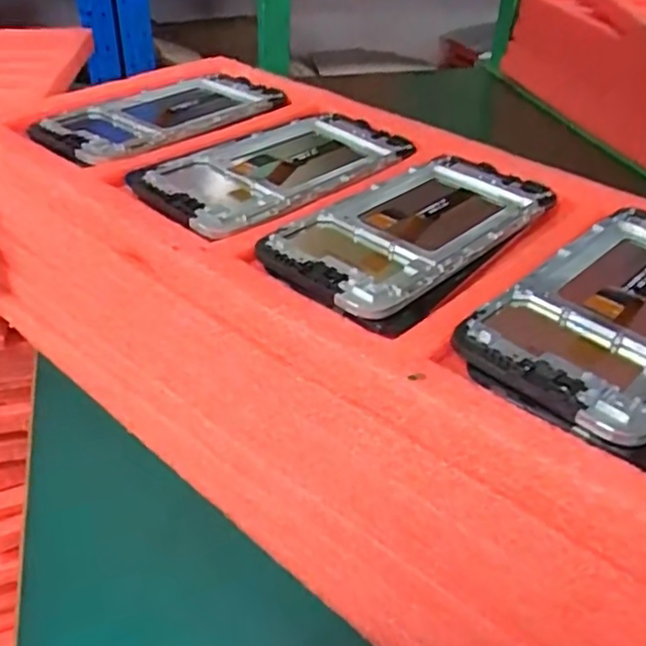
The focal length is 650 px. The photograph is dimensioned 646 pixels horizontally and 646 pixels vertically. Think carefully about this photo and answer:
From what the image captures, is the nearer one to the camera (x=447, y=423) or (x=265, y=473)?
(x=447, y=423)

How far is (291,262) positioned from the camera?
27.8 centimetres

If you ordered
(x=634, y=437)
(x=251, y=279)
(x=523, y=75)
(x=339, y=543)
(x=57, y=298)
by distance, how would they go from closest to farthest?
(x=634, y=437) → (x=251, y=279) → (x=339, y=543) → (x=57, y=298) → (x=523, y=75)

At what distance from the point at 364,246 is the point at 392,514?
0.119 meters

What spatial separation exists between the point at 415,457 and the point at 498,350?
48mm

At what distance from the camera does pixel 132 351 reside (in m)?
0.371

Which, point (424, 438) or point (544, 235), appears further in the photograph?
point (544, 235)

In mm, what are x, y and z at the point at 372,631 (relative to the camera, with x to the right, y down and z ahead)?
(24, 150, 317)

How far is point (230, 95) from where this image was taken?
44.1 centimetres

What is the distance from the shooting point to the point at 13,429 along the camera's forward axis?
0.578 meters

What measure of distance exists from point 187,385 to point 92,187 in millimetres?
111

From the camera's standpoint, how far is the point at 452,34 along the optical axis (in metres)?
2.352

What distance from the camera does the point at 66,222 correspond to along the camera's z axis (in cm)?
35.1

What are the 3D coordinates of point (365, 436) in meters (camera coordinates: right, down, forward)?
(0.016, 0.043, 0.249)

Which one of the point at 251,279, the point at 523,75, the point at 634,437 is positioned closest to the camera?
the point at 634,437

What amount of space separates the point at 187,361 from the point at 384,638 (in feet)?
0.541

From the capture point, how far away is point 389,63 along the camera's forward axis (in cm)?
246.1

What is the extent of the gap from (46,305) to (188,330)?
0.557 ft

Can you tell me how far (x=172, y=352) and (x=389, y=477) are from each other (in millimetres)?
143

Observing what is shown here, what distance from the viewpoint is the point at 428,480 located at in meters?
0.234

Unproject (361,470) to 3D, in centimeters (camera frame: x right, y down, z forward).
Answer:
(1.5, 5.9, 26.1)

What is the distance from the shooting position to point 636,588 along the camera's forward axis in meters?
0.190

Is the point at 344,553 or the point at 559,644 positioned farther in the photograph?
the point at 344,553
